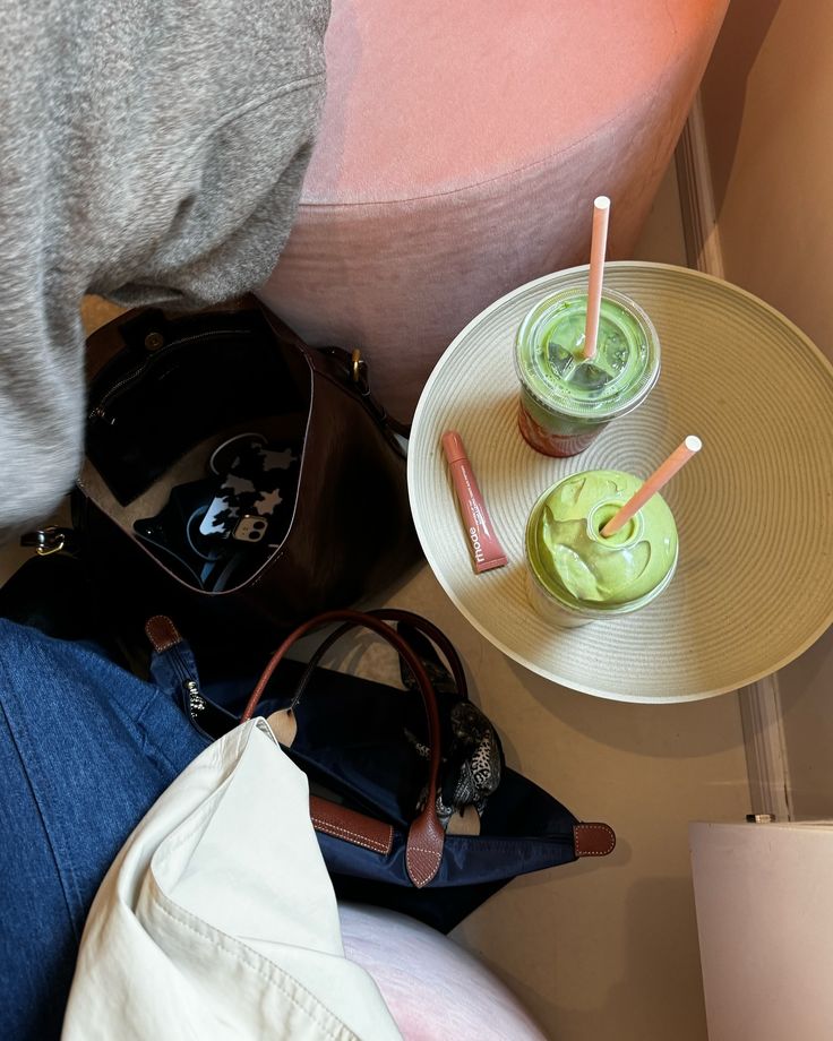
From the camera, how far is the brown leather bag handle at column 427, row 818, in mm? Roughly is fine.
about 926 millimetres
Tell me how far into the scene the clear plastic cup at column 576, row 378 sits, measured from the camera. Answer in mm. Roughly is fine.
about 800 millimetres
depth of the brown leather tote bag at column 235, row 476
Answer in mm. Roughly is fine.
about 1071 millimetres
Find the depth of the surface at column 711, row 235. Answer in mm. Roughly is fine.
about 1188 millimetres
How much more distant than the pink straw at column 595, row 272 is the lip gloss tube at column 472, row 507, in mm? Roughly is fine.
about 140 millimetres
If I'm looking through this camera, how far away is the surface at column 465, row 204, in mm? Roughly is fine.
about 852 millimetres
